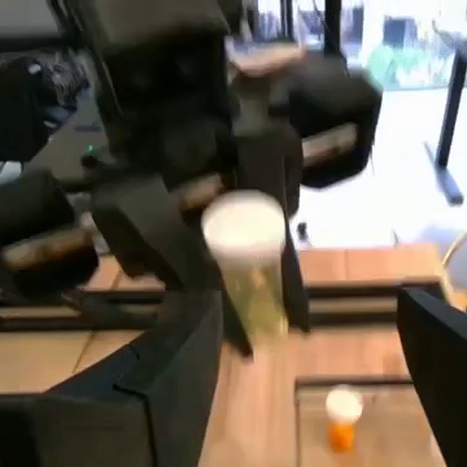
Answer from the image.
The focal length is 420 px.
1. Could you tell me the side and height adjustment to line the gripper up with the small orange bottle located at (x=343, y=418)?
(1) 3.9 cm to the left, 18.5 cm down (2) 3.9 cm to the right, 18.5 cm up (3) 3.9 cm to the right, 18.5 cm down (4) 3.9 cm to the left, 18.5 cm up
3
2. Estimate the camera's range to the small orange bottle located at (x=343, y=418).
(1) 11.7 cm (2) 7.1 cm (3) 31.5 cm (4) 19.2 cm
3
